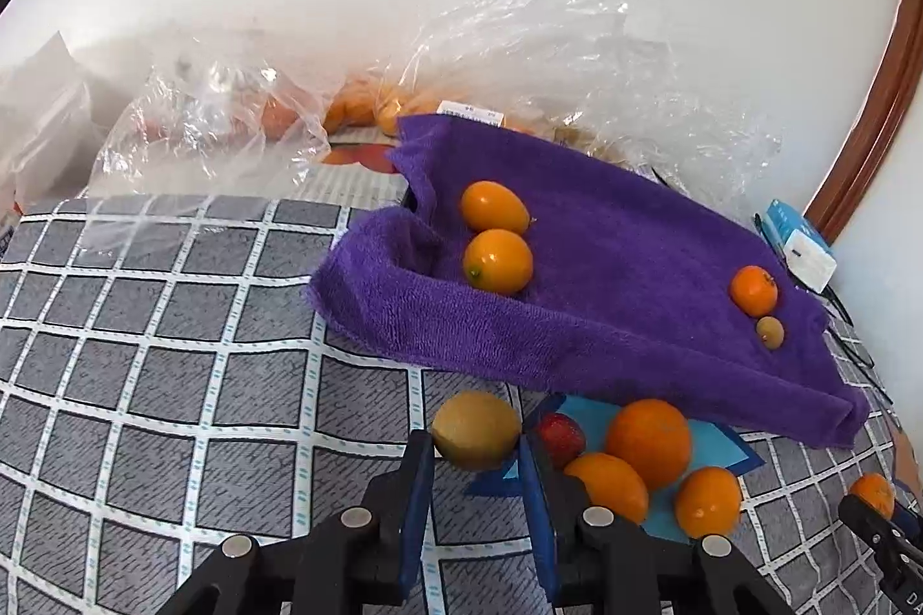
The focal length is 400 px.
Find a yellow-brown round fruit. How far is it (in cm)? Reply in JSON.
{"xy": [475, 428], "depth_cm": 11.7}
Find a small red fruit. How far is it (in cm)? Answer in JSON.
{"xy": [560, 438], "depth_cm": 13.9}
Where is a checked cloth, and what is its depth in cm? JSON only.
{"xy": [159, 377], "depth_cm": 12.4}
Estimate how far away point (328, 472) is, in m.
0.12
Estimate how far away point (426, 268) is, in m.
0.19
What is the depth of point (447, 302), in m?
0.14
